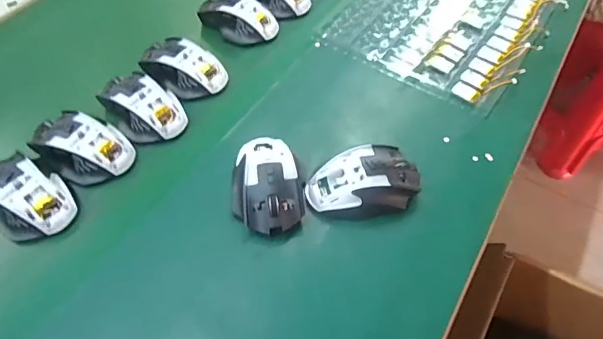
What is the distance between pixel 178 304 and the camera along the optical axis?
16.04 inches

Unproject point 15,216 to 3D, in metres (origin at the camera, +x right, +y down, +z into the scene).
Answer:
(-0.272, 0.045, 0.434)

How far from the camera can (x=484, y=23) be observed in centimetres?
65.9

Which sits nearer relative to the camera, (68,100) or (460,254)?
(460,254)

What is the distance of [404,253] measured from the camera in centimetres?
46.7

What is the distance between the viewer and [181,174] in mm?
508

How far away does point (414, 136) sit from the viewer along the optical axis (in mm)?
536

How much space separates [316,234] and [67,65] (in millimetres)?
958

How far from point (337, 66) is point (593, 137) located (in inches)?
44.34

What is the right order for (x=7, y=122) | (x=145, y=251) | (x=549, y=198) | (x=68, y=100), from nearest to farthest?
1. (x=145, y=251)
2. (x=7, y=122)
3. (x=68, y=100)
4. (x=549, y=198)

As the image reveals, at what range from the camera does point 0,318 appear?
395 millimetres

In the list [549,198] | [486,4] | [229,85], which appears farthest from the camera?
[549,198]

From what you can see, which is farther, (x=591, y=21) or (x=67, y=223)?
(x=591, y=21)

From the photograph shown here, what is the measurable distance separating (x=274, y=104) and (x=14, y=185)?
0.953 ft

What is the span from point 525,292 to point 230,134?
28.50 inches

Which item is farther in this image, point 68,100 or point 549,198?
point 549,198

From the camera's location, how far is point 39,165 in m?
0.47

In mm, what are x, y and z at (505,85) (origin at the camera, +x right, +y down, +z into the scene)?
(254, -104, 575)

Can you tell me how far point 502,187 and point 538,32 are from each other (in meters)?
0.28

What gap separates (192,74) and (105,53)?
0.81 m

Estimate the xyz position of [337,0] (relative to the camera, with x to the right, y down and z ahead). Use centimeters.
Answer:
(5.3, -24.8, 68.5)

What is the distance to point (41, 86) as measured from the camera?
41.22 inches

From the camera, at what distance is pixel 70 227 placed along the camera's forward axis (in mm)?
464
